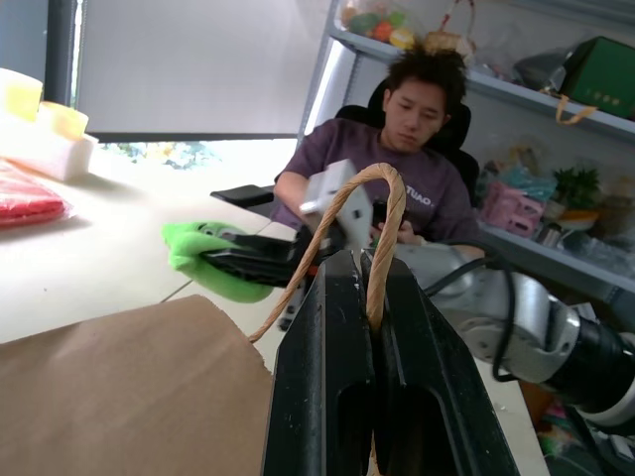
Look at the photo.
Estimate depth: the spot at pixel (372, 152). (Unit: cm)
102.6 cm
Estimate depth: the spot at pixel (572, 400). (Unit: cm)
27.7 cm
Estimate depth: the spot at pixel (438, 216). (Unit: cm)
102.0 cm
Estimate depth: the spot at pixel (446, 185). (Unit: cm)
101.5 cm
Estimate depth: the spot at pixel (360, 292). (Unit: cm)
7.4 cm
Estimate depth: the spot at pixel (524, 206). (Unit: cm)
145.2 cm
